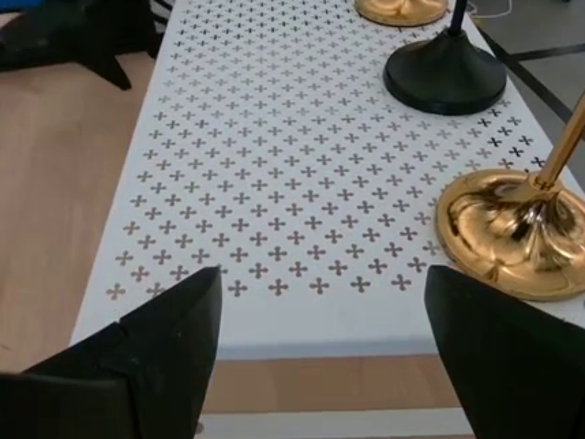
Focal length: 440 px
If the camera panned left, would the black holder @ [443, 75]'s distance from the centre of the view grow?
Yes.
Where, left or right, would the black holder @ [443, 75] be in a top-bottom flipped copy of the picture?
Right.
